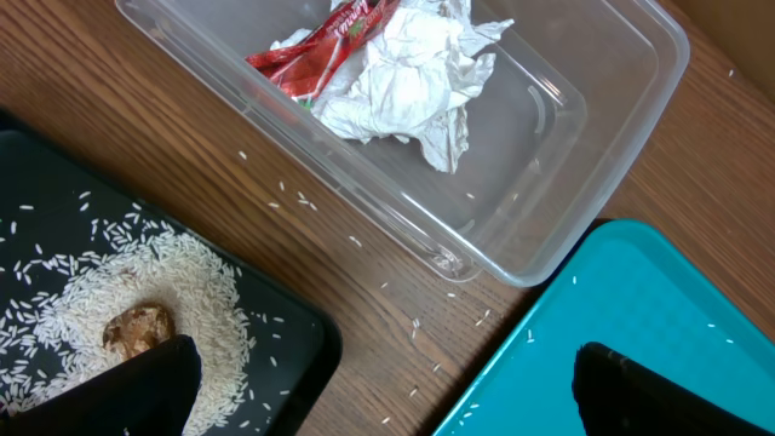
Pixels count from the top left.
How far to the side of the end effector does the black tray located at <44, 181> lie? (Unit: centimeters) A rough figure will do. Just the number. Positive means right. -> -22
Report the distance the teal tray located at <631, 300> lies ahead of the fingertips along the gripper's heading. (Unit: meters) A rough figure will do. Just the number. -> 0.18
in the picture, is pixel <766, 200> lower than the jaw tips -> no
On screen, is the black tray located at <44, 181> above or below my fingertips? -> above
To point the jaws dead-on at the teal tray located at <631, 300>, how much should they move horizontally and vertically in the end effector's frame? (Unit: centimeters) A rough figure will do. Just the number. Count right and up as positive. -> [20, -13]
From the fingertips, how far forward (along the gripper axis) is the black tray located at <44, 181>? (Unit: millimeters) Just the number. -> 163
